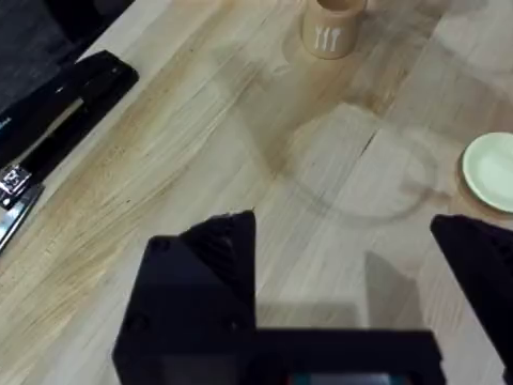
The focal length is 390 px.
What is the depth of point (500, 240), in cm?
14.1
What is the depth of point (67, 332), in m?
0.319
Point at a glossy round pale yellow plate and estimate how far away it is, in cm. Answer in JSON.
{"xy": [508, 170], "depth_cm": 36.0}
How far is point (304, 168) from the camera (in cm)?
37.1
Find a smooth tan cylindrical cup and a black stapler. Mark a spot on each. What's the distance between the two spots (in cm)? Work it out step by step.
Smooth tan cylindrical cup: at (331, 19), depth: about 37.1 cm
Black stapler: at (14, 153), depth: about 33.4 cm
Difference across the image: about 30.9 cm
Depth difference = 37.1 - 33.4 = 3.7 cm
Distance = sqrt(difference across the image^2 + depth difference^2) = sqrt(30.9^2 + 3.7^2) = 31.1 cm
